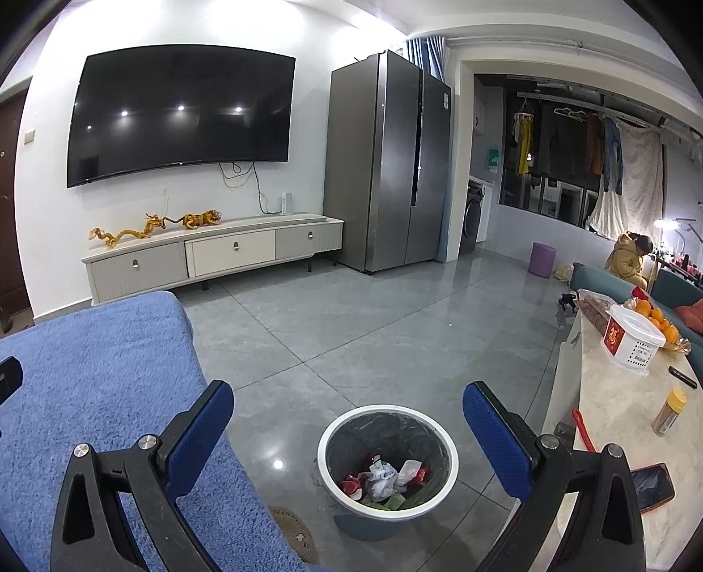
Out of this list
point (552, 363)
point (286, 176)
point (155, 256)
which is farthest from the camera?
point (286, 176)

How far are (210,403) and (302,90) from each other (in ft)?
7.672

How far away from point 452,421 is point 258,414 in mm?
627

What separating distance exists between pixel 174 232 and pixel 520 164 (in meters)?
3.503

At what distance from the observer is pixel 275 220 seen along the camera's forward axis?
1775 mm

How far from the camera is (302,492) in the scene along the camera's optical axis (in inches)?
20.65

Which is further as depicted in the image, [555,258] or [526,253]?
[526,253]

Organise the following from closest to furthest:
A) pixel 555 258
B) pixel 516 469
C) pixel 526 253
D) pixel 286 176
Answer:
pixel 516 469 → pixel 286 176 → pixel 555 258 → pixel 526 253

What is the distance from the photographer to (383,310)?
5.040 feet

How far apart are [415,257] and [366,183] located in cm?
80.8

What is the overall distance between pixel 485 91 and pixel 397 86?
251.6 centimetres

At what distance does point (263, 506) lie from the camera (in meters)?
0.145

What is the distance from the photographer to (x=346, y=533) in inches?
16.70

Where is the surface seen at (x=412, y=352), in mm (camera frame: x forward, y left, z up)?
(1160, -270, -286)

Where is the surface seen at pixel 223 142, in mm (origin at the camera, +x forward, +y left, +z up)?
(1467, 817, 944)

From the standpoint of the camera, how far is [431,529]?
43.1 cm

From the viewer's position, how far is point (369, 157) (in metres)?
1.787

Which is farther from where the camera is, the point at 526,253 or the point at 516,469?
the point at 526,253

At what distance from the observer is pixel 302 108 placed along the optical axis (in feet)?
5.990

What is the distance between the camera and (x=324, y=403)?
841mm

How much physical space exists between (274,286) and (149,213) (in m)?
0.979

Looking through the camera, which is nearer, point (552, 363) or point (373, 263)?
point (552, 363)

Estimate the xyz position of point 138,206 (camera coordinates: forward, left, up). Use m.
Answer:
(1.262, 1.296, 0.515)
